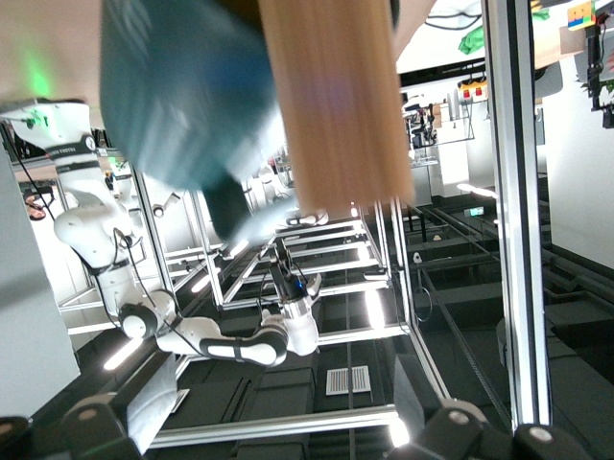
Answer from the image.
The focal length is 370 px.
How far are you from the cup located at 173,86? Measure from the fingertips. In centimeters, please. roughly 12.3 cm
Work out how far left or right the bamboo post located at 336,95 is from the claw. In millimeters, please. right 15 mm
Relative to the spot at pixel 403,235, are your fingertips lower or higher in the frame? lower
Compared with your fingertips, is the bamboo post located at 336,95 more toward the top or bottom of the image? top
